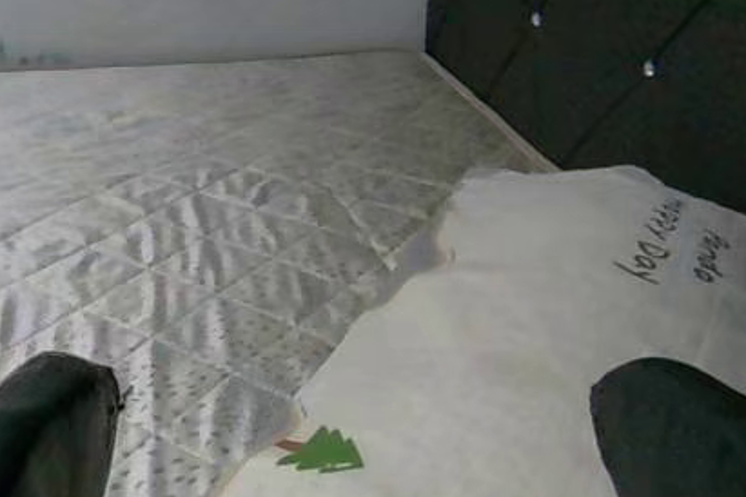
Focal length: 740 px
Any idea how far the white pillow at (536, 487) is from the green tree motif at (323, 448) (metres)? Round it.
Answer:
Approx. 0.12 metres.
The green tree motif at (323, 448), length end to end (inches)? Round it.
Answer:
Approx. 2 inches.
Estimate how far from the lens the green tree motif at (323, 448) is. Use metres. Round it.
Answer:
Approx. 0.42 metres.
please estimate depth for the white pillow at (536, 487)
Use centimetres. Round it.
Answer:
Approx. 37 centimetres.
